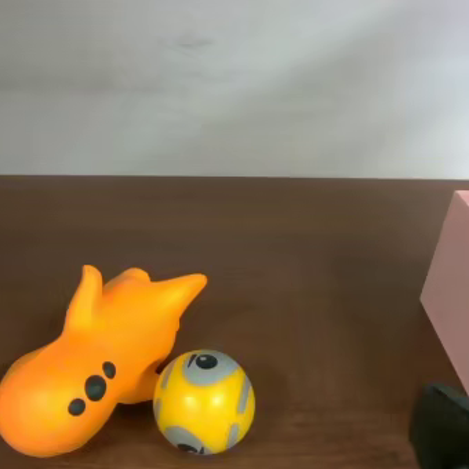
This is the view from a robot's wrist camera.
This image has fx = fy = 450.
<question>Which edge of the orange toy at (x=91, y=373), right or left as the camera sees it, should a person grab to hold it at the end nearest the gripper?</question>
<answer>Right.</answer>
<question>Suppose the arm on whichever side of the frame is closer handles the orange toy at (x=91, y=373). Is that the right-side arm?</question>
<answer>No.</answer>
